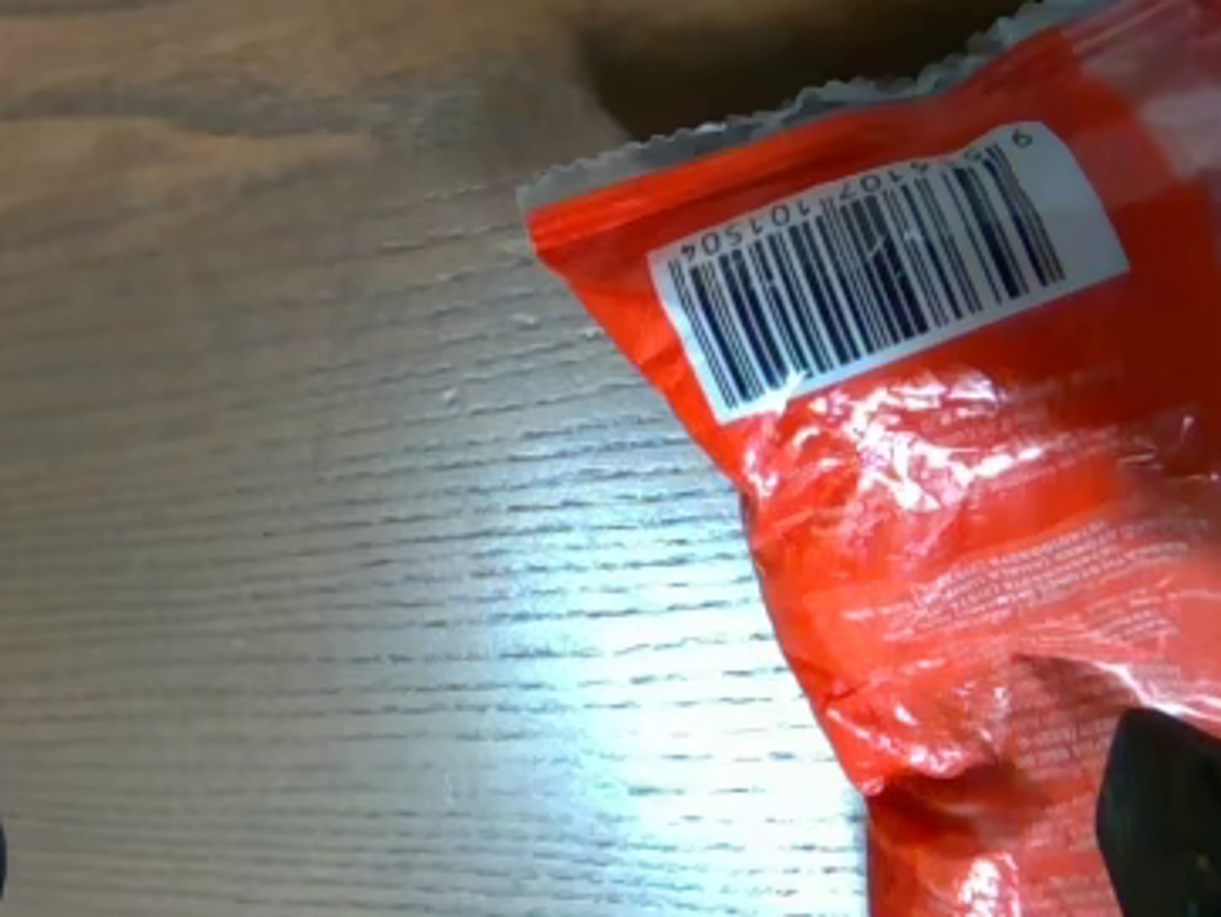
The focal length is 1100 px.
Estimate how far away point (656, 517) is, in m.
0.165
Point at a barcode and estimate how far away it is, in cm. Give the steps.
Position in the image: (912, 251)
Edge pixels: (683, 338), (1090, 185)
Apparent size = √((1090 - 683)² + (338 - 185)²) = 435 px
True size ≈ 4.3 cm
Distance = focal length · true size / apparent size = 1100 · 4.3 / 435 = 10.9 cm
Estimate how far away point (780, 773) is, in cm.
17.2
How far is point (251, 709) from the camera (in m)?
0.197
